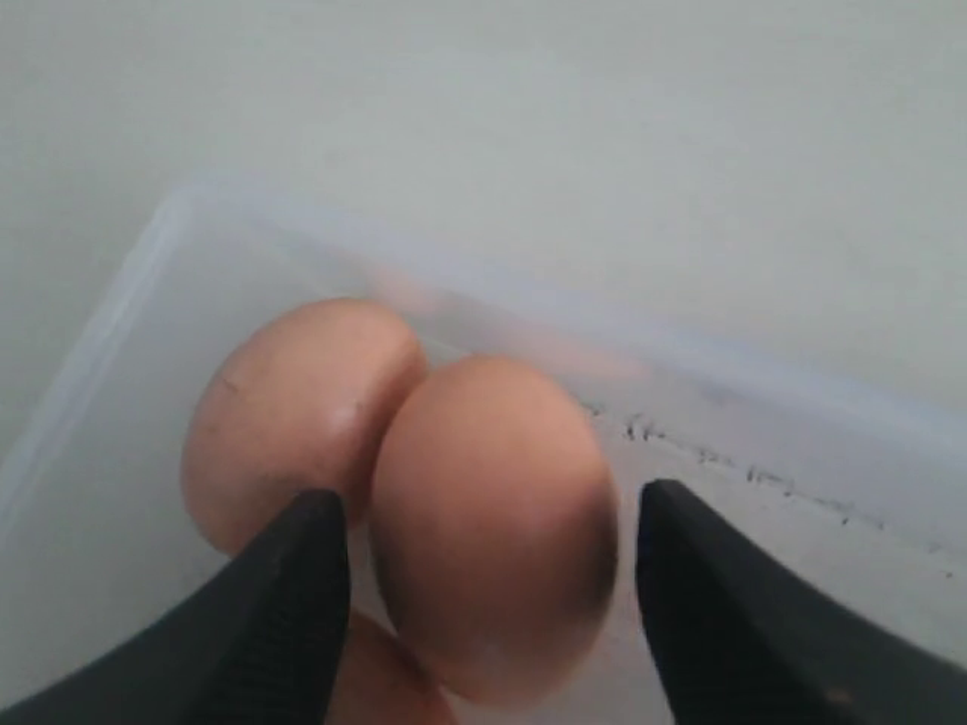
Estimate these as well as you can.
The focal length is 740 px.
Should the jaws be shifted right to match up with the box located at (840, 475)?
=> yes
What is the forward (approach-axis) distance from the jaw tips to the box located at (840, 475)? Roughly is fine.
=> Measured along the approach axis, the fingertips are short of the box located at (840, 475) by 2 cm.
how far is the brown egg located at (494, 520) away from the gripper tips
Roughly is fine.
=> The distance from the fingertips to the brown egg located at (494, 520) is 1 cm.
